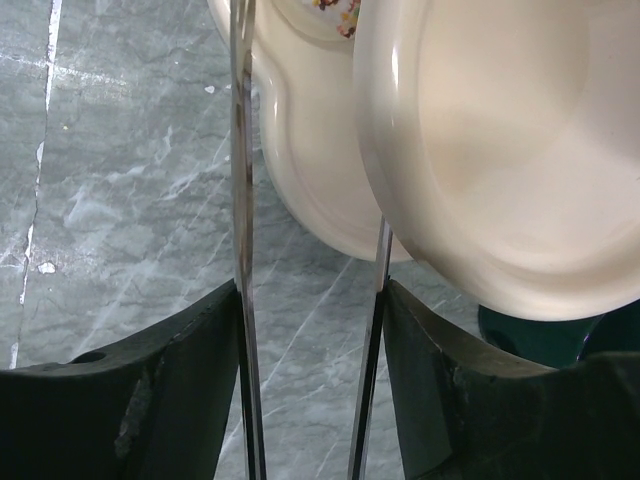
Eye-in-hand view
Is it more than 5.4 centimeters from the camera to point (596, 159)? yes
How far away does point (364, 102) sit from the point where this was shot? 10 centimeters
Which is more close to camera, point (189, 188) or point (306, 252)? point (189, 188)
